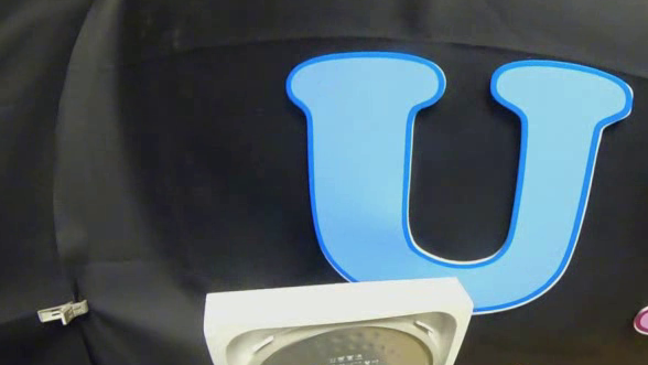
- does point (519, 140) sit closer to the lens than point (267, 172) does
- yep
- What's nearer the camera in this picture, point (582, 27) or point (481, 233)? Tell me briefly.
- Point (582, 27) is nearer.
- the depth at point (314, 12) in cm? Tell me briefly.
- 34.8 centimetres from the camera.
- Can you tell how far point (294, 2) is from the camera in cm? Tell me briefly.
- Around 35.6 centimetres.
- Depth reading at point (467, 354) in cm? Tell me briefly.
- Somewhere near 36.8 centimetres.
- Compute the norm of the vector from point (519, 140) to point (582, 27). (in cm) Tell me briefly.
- Best guess: 14.2 centimetres.
